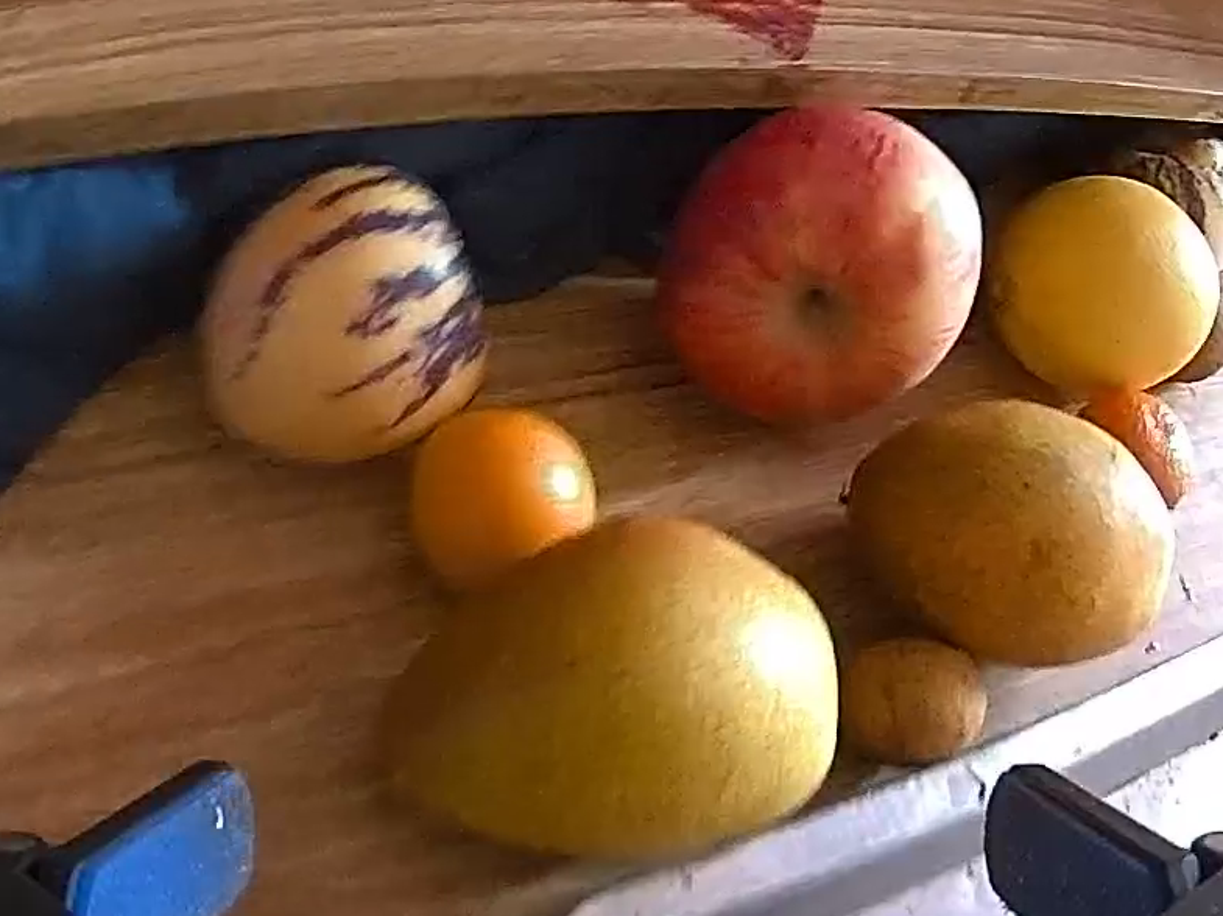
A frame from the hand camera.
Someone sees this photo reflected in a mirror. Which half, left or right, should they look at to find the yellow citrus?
Left
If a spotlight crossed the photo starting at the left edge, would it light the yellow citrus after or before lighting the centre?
After
